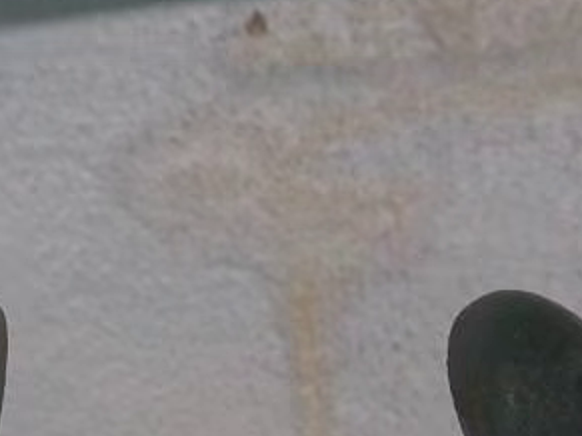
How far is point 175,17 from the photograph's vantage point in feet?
0.44

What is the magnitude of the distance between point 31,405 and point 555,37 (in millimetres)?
131

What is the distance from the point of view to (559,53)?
0.13 m

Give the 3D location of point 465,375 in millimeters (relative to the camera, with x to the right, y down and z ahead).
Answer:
(21, 20, 104)

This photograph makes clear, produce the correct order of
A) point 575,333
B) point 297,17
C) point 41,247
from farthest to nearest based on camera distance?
1. point 41,247
2. point 297,17
3. point 575,333

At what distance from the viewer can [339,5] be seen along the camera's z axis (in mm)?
131

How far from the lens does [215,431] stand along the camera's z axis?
0.18 m

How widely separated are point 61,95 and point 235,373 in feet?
0.22

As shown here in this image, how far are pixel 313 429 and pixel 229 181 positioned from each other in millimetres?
61

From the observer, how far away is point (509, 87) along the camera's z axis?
0.14 m

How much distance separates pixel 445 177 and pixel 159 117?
0.05 m

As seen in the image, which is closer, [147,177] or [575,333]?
[575,333]

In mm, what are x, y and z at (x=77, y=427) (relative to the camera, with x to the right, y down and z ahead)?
(-50, 49, 180)

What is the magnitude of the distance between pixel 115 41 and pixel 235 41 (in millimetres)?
20

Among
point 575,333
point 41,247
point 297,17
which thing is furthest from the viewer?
point 41,247

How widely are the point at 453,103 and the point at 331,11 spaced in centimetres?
2.5

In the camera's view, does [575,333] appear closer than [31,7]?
Yes

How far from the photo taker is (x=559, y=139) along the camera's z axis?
14.0cm

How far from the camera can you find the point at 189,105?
141 millimetres

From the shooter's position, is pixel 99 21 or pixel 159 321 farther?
pixel 159 321

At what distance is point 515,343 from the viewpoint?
0.307 feet

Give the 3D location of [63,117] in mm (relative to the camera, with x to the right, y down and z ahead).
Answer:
(-42, -18, 143)

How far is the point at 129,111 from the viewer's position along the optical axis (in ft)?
0.47
